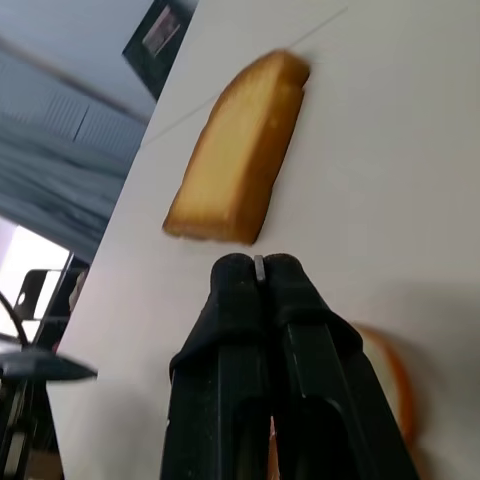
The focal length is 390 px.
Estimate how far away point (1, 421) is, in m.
0.22
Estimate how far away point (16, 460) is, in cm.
22.2
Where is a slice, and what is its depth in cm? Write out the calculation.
Position in the image: (221, 202)
Edges: (207, 238), (284, 51)
Size in the image = sqrt((284 - 207)^2 + (238 - 51)^2) = 202 px
Real size ≈ 13.7 cm
Distance = focal length * real size / size in the image = 390 * 13.7 / 202 = 26.5 cm
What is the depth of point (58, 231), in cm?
138.5
